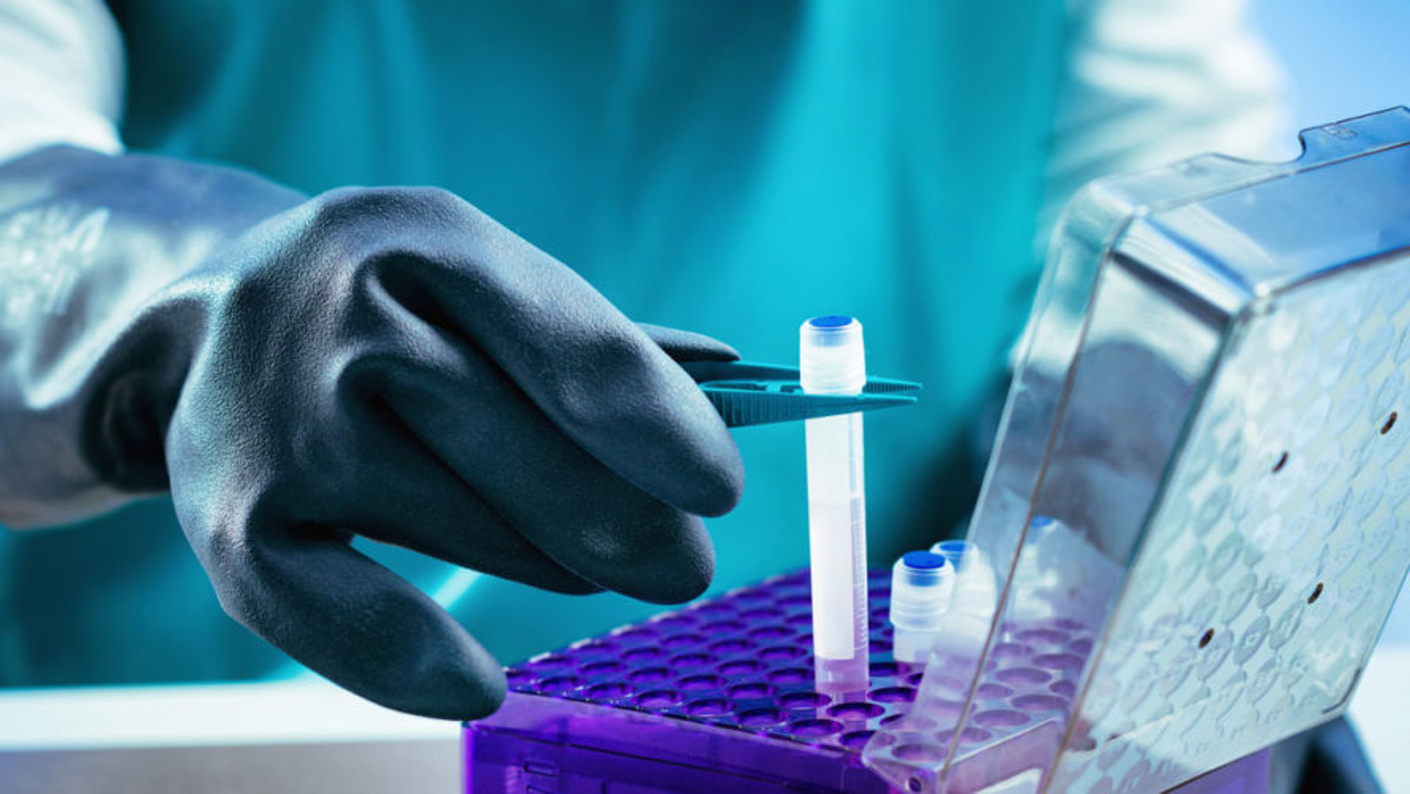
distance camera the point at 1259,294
257 millimeters

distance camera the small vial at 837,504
337 millimeters

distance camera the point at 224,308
322 millimeters

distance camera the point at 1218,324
258 millimeters

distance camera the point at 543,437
320 millimeters

